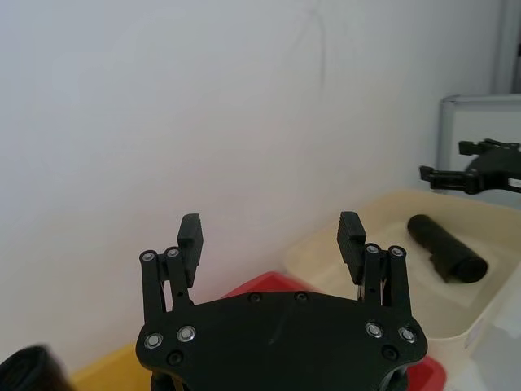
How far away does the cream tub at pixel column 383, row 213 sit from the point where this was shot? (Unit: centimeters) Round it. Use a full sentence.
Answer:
In camera coordinates, the cream tub at pixel column 383, row 213 has a depth of 70 cm.
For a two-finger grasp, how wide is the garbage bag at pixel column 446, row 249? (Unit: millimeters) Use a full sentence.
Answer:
The width of the garbage bag at pixel column 446, row 249 is 62 mm.
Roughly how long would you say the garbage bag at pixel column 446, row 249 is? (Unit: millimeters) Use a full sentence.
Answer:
Taking its longest dimension, the garbage bag at pixel column 446, row 249 measures about 177 mm.
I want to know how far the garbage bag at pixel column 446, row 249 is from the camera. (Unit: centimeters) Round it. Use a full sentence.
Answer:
The garbage bag at pixel column 446, row 249 lies at roughly 55 cm from the camera.
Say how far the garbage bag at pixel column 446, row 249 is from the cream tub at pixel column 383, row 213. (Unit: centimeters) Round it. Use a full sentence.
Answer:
The distance separating the garbage bag at pixel column 446, row 249 and the cream tub at pixel column 383, row 213 is roughly 17 cm.
